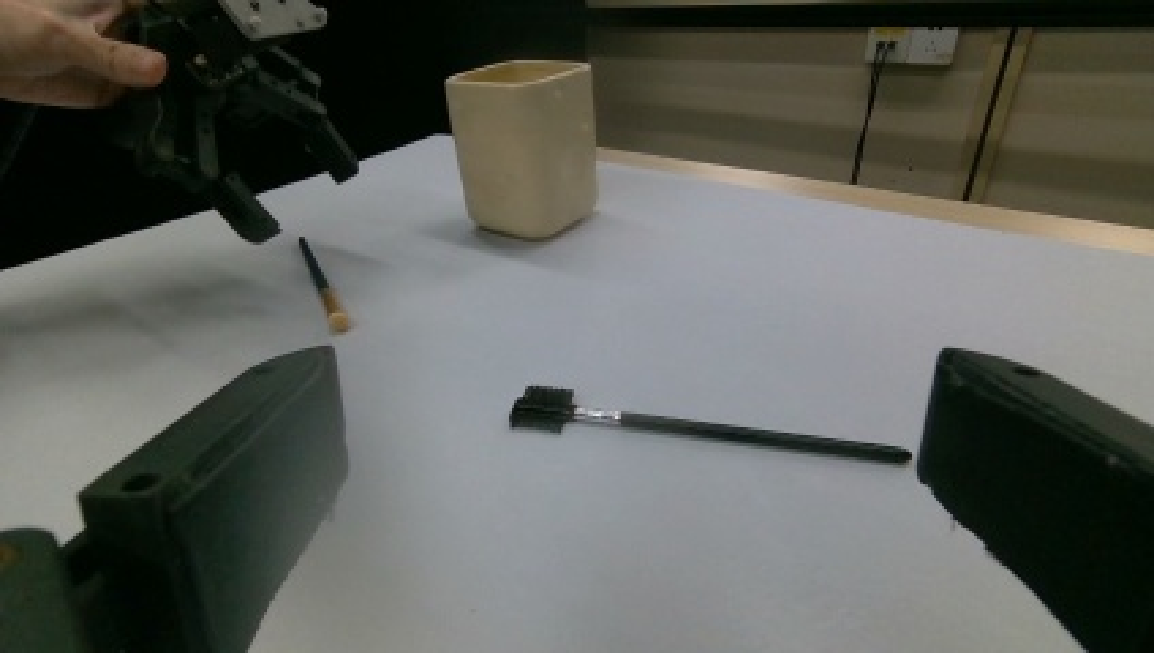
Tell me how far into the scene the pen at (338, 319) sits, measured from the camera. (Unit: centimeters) Estimated at 34.2 cm.
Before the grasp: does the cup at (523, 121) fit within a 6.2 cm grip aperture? No
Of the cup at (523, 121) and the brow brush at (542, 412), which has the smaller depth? The brow brush, by the look of it.
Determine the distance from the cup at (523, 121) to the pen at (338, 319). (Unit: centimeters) Close to 16.9 cm.
